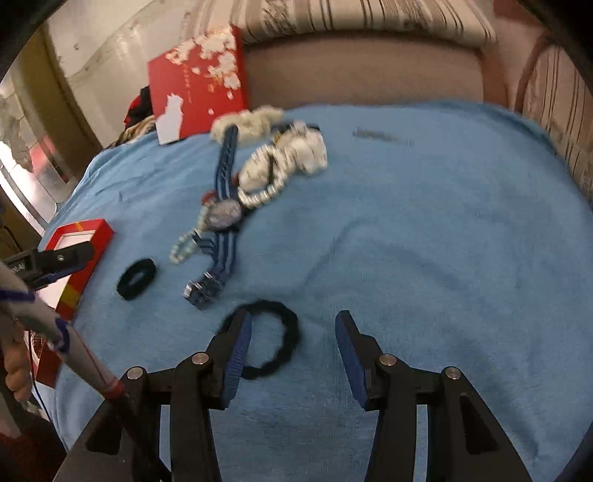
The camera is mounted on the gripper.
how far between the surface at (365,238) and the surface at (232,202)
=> 14 centimeters
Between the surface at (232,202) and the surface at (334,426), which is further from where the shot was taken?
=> the surface at (232,202)
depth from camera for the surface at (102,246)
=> 25 centimeters
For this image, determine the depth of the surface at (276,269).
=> 18 centimeters
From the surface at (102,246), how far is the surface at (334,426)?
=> 35 centimeters
